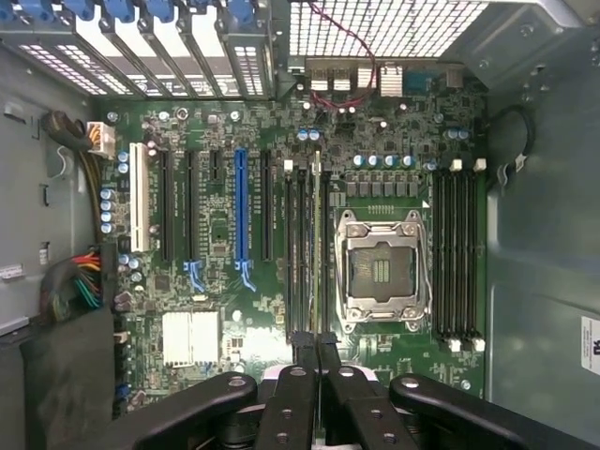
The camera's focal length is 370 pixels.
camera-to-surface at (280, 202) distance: 30.7 centimetres
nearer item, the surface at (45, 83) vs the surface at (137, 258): the surface at (45, 83)
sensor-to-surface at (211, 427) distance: 9.2 centimetres
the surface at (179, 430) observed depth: 8.2 centimetres
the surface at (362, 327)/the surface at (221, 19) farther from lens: the surface at (362, 327)
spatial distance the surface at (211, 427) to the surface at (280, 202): 22.7 centimetres
